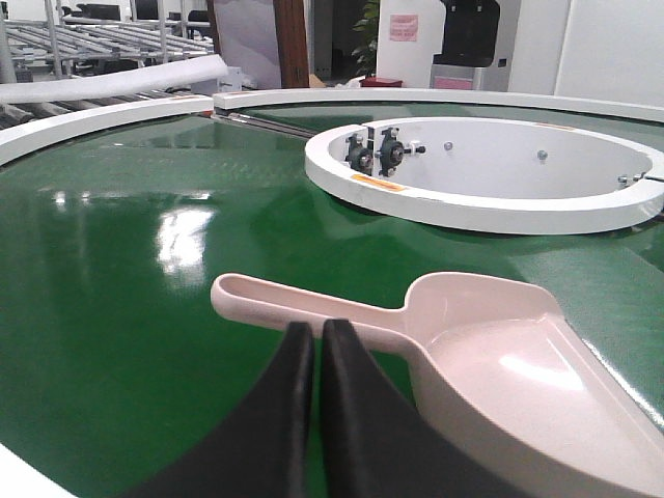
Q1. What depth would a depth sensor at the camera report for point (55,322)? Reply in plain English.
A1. In this image, the depth of point (55,322) is roughly 43.1 cm.

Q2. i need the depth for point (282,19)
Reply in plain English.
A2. In camera coordinates, point (282,19) has a depth of 184.2 cm.

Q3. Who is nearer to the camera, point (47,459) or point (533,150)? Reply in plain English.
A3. Between point (47,459) and point (533,150), the one that comes first in depth is point (47,459).

